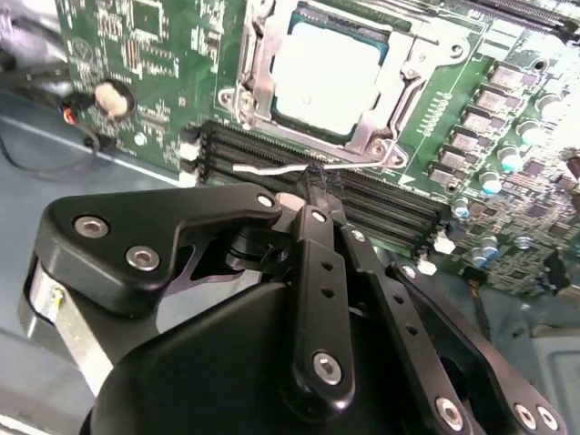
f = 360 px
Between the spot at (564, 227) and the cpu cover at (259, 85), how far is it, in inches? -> 6.7 in
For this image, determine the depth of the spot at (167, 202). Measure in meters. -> 0.090 m
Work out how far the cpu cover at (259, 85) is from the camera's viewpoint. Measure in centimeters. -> 17.2 cm
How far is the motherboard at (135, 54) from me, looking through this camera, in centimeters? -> 18.6 cm
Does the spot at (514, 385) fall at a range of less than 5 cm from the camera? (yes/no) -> no
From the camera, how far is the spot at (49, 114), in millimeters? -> 245 mm
